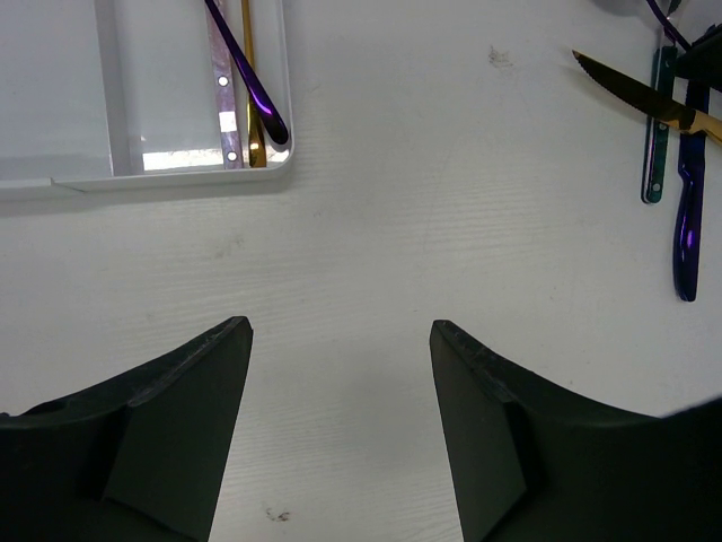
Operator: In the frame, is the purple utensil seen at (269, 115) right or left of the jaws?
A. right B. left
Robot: B
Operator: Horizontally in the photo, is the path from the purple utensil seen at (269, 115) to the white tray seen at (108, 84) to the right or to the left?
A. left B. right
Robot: A
